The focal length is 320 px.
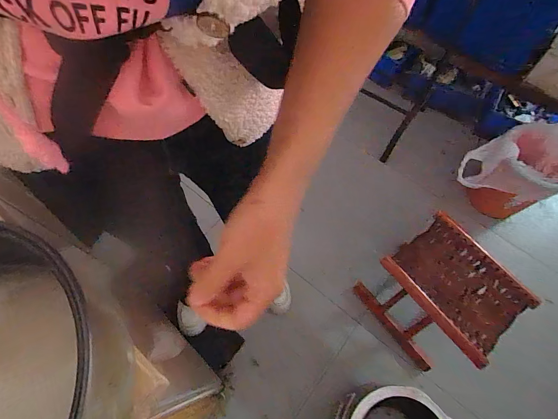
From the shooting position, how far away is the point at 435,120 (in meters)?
1.450

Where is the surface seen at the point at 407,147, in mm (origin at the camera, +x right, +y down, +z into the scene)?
(575, -277, 1425)

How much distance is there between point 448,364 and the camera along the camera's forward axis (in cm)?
99.2

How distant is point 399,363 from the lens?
0.969 metres

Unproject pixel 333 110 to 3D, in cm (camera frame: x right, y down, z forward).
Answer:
(3.8, -6.8, 22.0)

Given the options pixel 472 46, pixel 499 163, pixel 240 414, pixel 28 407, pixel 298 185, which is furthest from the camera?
pixel 472 46

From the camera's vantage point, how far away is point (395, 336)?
100.7 cm

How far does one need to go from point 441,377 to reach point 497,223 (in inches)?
24.01

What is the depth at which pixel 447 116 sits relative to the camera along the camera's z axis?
1.413 meters

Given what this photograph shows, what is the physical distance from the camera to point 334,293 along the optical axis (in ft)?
3.692

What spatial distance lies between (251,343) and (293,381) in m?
0.173

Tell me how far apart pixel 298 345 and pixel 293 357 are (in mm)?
41

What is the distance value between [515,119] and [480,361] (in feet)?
4.131

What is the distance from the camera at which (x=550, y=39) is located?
1.043m

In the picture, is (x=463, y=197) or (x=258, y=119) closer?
(x=258, y=119)

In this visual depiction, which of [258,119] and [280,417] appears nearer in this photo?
[258,119]

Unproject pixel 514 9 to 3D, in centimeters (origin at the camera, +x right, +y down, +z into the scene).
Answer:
(79.3, -67.4, 107.1)

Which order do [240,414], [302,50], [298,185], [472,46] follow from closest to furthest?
[298,185]
[302,50]
[240,414]
[472,46]

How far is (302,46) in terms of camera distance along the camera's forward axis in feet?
0.796

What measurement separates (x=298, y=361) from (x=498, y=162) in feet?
3.037

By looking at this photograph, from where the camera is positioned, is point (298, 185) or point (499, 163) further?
point (499, 163)

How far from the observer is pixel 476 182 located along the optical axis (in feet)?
3.875

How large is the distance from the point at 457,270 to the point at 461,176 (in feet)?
1.691
